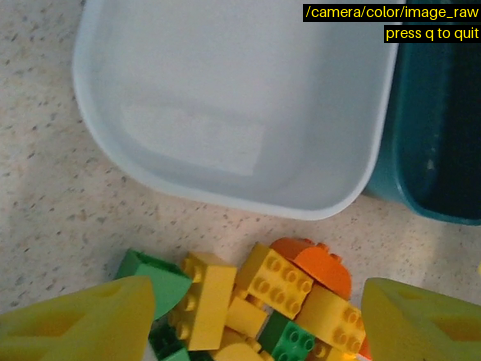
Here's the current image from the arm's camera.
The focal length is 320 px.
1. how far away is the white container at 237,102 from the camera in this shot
21.6 centimeters
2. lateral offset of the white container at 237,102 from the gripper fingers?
1.4 centimeters to the left
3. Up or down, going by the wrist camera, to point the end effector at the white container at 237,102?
up
